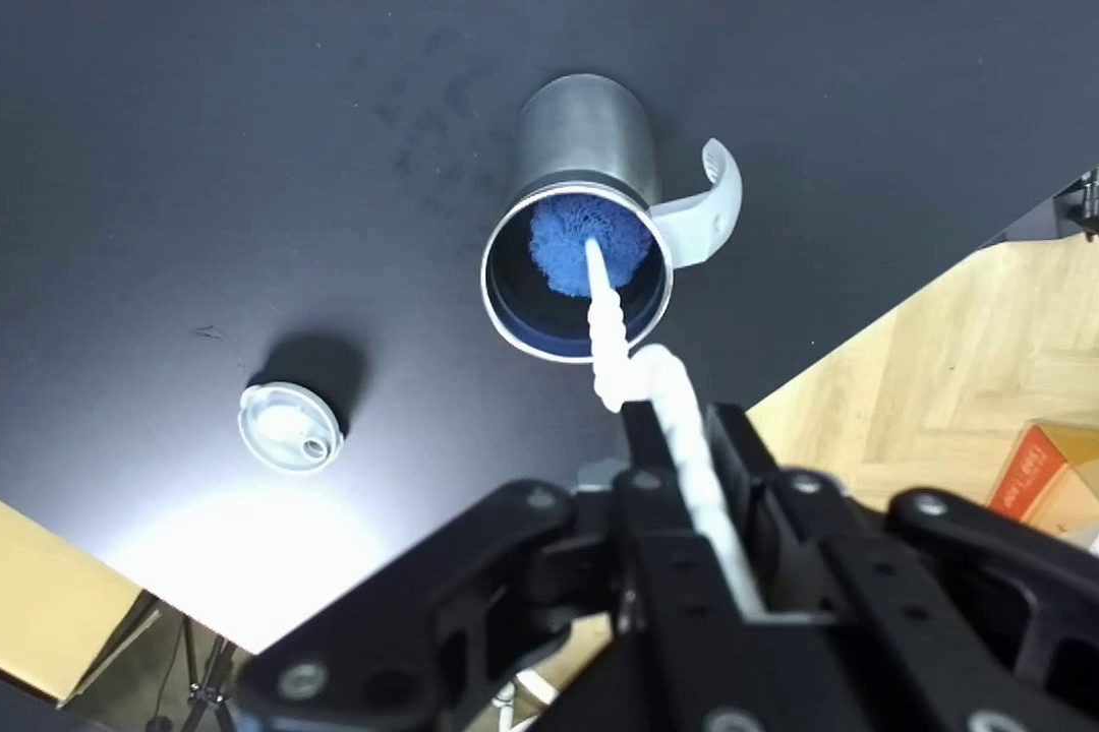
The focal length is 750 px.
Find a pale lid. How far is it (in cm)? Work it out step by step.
Location: (287, 433)
Endpoints: (238, 419), (343, 435)
Apparent size = sqrt((343 - 238)^2 + (435 - 419)^2) = 106 px
Actual size: about 9.3 cm
Distance from the camera = focal length * actual size / apparent size = 750 * 9.3 / 106 = 65.8 cm
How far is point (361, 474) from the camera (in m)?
0.689
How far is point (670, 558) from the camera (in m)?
0.099
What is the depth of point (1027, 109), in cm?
49.9
